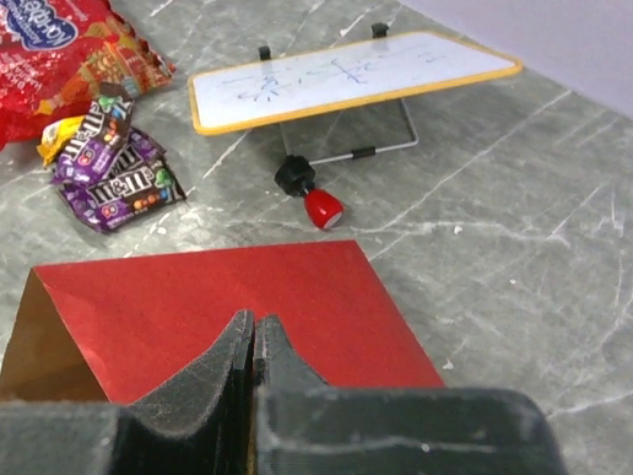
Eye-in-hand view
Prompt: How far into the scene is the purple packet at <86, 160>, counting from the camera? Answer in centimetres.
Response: approximately 49.8 cm

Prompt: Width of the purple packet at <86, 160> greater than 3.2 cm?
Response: yes

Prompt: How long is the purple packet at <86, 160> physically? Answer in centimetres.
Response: approximately 10.9 cm

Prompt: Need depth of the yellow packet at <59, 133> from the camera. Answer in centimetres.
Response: approximately 51.7 cm

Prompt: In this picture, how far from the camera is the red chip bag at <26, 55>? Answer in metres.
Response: approximately 0.523 m

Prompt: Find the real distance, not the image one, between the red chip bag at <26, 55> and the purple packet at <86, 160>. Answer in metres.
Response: approximately 0.145 m

